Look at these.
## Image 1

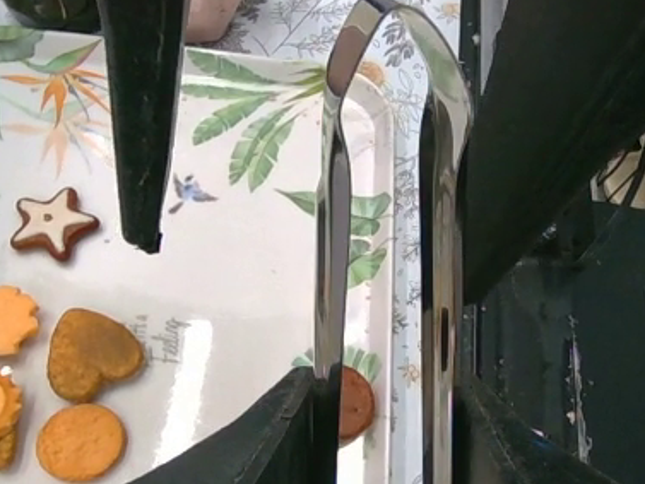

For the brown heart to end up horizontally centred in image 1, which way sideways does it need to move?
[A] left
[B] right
B
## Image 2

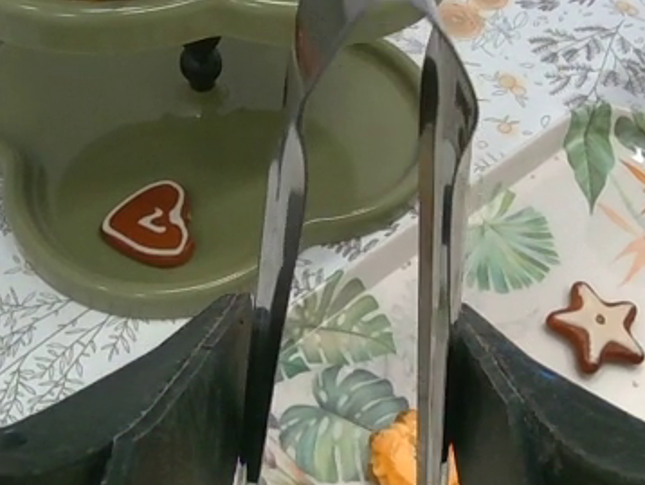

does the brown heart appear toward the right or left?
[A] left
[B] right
A
